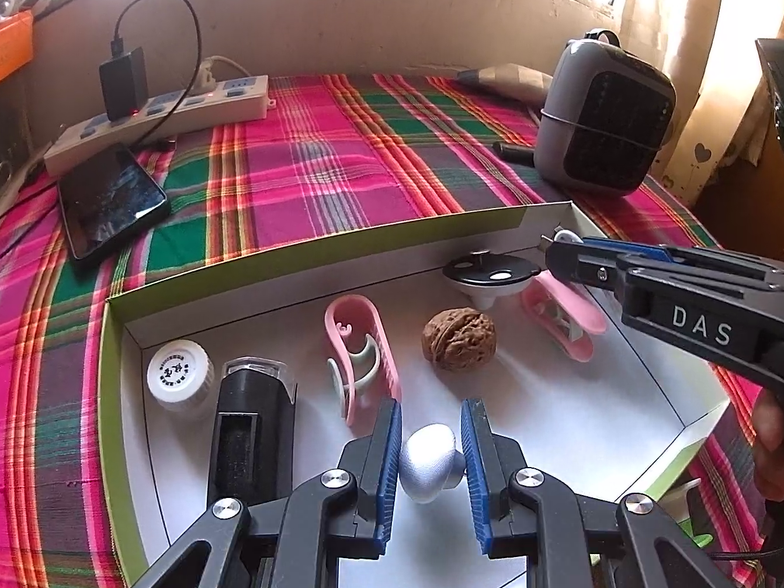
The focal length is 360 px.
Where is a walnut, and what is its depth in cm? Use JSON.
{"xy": [457, 341], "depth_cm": 13.4}
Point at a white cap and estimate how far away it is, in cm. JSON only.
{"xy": [181, 373], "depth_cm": 10.5}
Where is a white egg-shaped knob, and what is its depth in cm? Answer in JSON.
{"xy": [431, 465], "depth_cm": 9.9}
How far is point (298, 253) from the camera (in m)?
0.135
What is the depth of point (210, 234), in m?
0.172
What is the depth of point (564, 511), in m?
0.064
